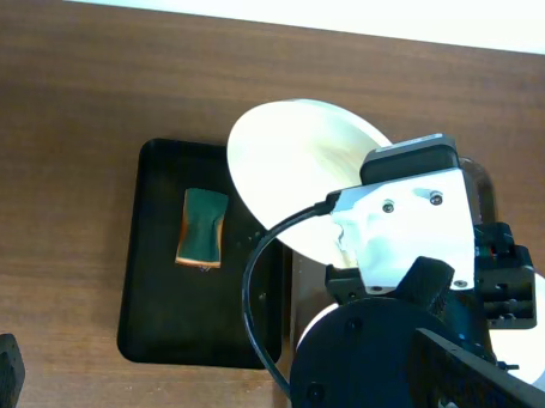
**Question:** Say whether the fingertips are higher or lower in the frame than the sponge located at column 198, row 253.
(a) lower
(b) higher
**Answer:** a

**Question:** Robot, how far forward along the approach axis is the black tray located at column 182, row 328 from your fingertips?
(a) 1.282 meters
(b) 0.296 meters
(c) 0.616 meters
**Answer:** b

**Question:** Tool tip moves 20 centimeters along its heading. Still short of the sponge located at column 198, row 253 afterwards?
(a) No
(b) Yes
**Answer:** b

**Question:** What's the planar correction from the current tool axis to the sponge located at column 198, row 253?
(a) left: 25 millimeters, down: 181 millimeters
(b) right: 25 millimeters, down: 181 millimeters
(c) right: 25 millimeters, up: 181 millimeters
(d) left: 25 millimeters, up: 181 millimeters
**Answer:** a

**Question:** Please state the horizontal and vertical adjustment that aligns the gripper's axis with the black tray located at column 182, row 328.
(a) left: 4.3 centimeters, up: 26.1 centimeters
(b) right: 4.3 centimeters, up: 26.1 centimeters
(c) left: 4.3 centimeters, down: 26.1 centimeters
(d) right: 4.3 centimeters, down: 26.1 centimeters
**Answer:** c

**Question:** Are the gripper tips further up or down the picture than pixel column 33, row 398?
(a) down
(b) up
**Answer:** b

